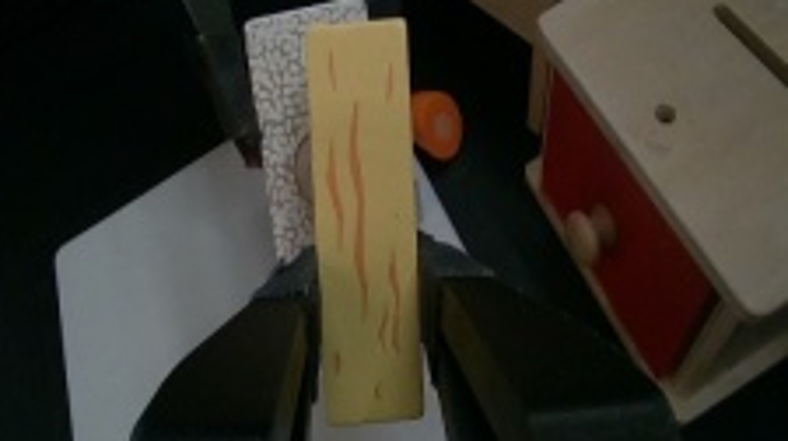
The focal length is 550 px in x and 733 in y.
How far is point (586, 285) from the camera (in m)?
0.327
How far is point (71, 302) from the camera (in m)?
0.397
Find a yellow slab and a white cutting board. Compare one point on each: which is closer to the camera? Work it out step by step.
Yellow slab: pixel (358, 89), depth ≈ 13.1 cm
White cutting board: pixel (138, 292), depth ≈ 38.8 cm
Comparison: 13.1 < 38.8
Closer: yellow slab
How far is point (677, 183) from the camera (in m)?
0.237
